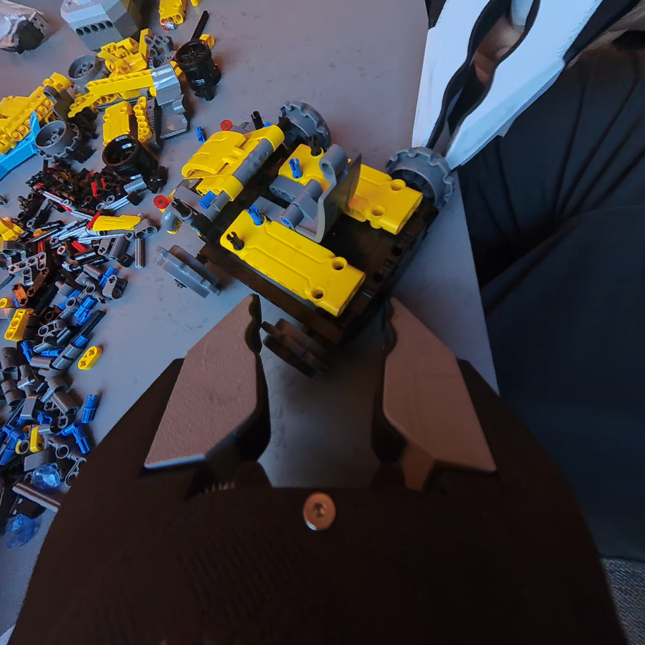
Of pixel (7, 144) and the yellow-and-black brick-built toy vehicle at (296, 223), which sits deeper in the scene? It's pixel (7, 144).
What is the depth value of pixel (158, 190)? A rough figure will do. Around 21 centimeters.
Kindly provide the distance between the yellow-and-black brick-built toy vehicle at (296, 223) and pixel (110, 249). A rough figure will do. Straight line: 16 centimeters.
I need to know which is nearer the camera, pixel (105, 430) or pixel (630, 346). Pixel (105, 430) is closest.
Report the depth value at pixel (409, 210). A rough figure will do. It's about 12 centimeters away.
